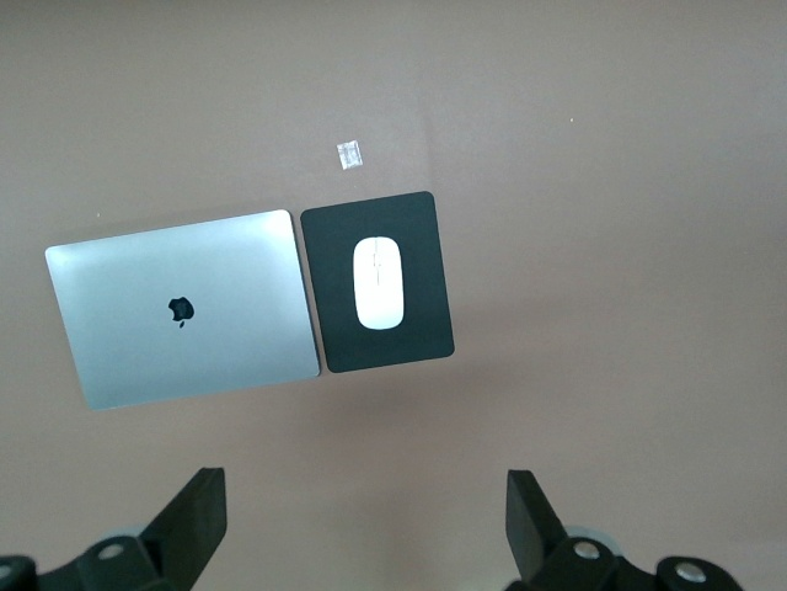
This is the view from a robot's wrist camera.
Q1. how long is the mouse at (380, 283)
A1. 111 millimetres

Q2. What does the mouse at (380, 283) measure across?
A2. 60 millimetres

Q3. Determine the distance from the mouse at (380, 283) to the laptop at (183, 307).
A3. 246 millimetres

